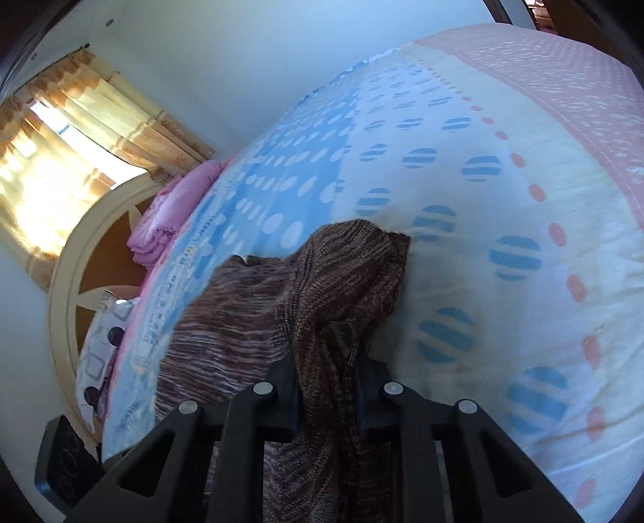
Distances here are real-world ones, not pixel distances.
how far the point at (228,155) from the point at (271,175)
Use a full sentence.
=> Going straight from the point at (228,155) to the point at (271,175) covers 1.728m.
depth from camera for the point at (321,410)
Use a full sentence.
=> From the lens, the point at (321,410) is about 0.083m away.
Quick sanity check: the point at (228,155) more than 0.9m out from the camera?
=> yes
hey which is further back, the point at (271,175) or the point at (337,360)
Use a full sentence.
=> Comparing the point at (337,360) and the point at (271,175), the more distant object is the point at (271,175).
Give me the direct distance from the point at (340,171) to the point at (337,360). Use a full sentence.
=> Taking depth into account, the point at (340,171) and the point at (337,360) are 0.201m apart.
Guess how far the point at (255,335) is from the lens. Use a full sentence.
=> The depth of the point at (255,335) is 0.148m.
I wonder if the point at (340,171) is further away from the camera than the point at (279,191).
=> no
